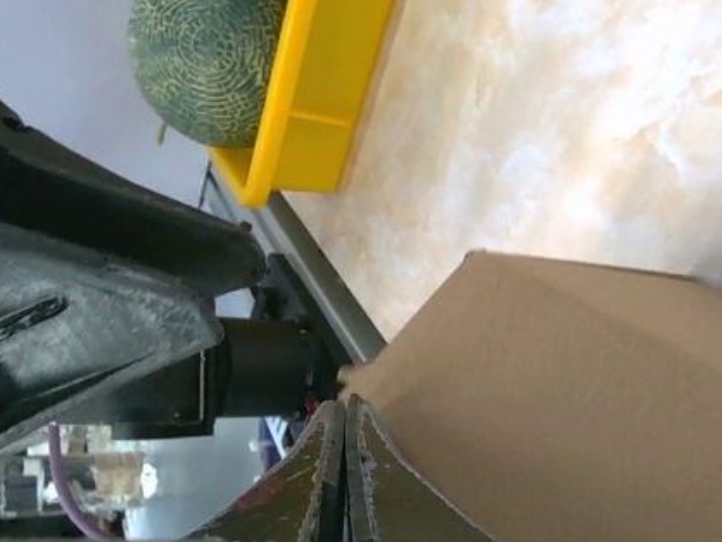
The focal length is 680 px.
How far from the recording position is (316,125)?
0.40 m

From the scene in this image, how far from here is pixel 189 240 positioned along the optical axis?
18.2 centimetres

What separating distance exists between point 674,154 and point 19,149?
20.0cm

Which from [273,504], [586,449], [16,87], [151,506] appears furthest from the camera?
[151,506]

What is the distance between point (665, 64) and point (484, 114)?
0.10 m

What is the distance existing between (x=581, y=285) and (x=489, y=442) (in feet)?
0.17

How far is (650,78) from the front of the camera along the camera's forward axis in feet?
0.78

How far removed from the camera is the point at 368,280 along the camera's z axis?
0.40 metres

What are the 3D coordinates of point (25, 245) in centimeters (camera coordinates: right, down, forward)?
(-7.3, -0.5, 14.8)

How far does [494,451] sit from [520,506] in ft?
0.04

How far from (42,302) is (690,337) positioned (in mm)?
139

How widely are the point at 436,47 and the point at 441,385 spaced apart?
257 millimetres

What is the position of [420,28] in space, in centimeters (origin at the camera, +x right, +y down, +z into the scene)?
(3.1, -12.8, 36.7)

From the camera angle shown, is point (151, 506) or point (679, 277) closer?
point (679, 277)

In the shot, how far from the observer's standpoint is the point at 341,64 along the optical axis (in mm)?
390

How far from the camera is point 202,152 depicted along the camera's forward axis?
2.214 feet

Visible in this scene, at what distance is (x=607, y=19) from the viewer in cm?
25.7

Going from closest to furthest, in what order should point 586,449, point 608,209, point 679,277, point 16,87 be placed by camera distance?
1. point 586,449
2. point 679,277
3. point 608,209
4. point 16,87

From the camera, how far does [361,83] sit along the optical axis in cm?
40.4

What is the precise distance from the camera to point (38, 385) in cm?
16.4

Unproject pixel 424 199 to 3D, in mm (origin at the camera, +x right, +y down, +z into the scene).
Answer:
(32, -36, 353)

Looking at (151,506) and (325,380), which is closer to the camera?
(325,380)

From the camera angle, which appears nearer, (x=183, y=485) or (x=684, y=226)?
(x=684, y=226)
